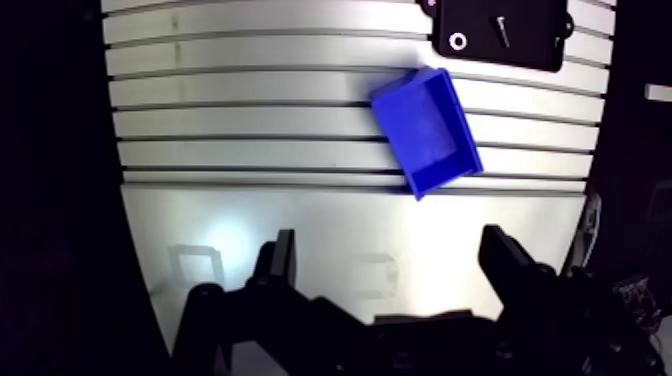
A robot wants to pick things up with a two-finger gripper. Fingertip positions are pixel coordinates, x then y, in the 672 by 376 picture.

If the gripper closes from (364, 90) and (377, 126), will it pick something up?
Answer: No

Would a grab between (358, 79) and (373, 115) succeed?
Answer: No

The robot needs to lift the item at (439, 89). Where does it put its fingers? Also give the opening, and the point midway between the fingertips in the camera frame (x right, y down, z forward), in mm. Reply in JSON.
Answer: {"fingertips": [[439, 121], [471, 110]], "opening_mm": 48, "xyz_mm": [178, -102, 482]}

